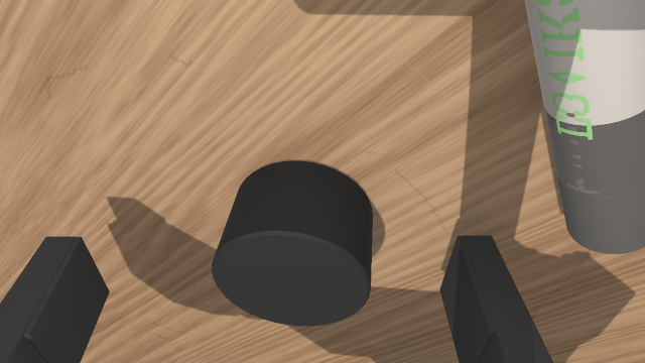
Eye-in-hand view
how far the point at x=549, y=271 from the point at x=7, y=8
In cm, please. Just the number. 15.3
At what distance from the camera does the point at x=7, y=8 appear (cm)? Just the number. 9.1
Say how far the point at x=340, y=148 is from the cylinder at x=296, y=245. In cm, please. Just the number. 2.7
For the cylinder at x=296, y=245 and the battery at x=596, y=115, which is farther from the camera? cylinder
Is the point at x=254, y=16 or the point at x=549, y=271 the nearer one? point at x=254, y=16
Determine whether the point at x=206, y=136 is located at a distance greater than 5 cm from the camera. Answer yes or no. yes
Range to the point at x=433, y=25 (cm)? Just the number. 8.4
